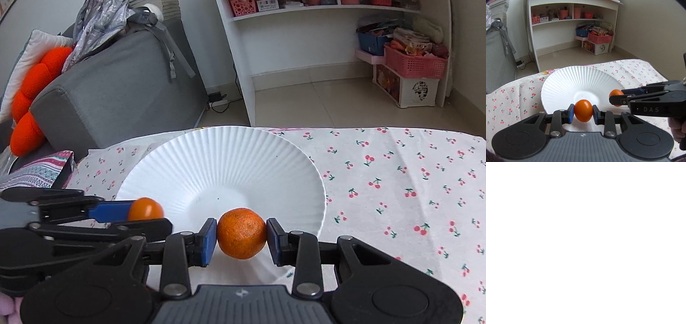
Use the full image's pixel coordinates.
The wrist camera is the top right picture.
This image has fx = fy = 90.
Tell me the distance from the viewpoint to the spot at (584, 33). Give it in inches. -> about 41.7 inches
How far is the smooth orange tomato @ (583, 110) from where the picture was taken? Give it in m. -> about 0.132 metres
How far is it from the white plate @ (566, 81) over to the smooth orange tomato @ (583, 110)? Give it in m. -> about 0.126 metres
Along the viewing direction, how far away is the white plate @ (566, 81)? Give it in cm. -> about 23.9 centimetres
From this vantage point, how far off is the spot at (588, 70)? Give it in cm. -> about 26.3 centimetres
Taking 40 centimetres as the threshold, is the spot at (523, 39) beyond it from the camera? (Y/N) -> Y
